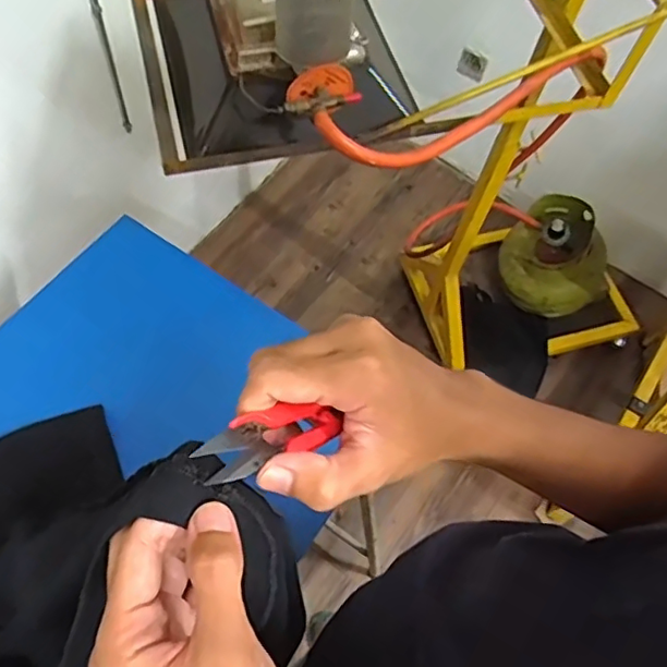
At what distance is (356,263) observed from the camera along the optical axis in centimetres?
183.1

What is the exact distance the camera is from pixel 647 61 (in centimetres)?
143.8

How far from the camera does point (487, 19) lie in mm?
1543

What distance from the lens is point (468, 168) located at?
205.3cm

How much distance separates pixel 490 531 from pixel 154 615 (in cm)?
34.6

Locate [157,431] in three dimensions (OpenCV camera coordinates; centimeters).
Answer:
(-26.1, 14.5, 90.6)

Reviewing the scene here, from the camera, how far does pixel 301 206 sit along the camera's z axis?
186.8cm

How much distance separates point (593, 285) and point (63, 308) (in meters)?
1.265

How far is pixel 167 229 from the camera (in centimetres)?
157.6

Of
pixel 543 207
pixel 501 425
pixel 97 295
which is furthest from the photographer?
pixel 543 207

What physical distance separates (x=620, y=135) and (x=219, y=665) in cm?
175.7

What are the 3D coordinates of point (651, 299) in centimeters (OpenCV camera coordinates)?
(93.2, -9.7, 187.5)

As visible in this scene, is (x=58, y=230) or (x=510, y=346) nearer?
(x=58, y=230)

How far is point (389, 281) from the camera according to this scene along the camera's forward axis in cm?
183.3

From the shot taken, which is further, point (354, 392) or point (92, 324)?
point (92, 324)

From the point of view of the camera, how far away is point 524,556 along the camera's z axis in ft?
1.378

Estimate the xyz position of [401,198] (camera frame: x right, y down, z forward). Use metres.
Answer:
(0.207, -0.411, 1.951)

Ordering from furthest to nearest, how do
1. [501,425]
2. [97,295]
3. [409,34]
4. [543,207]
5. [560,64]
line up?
[409,34], [543,207], [97,295], [560,64], [501,425]

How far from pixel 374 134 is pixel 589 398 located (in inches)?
48.08

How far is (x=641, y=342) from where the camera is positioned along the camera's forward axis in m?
1.813

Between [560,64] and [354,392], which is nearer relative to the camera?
[354,392]

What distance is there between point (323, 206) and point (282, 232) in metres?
0.143

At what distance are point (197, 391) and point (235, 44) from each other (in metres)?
0.467
